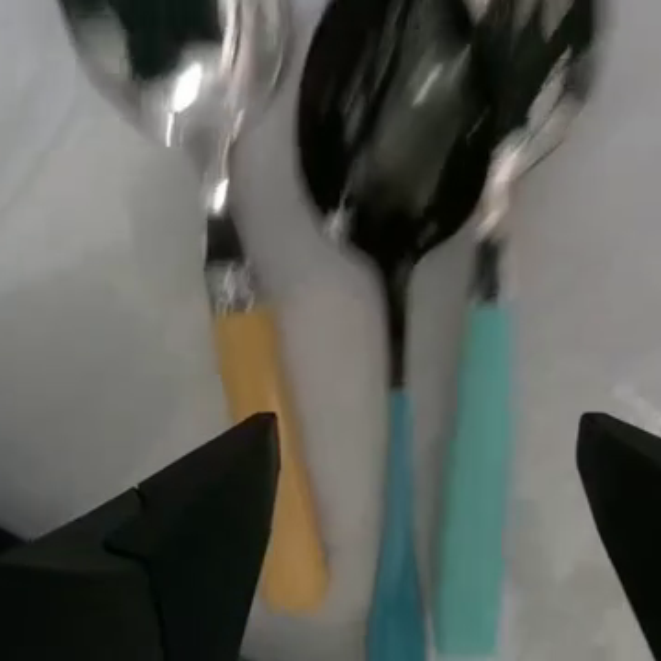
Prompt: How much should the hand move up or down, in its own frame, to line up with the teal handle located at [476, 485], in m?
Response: 0.047 meters down.

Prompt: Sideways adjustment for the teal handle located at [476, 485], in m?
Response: 0.020 meters to the right.

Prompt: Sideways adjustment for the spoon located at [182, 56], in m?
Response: 0.054 meters to the left.

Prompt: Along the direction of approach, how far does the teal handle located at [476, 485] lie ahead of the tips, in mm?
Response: 54 millimeters.

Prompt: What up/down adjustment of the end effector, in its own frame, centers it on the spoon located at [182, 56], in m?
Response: 0.069 meters up.

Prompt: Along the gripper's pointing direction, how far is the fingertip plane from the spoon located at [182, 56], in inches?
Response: 2.0 inches.

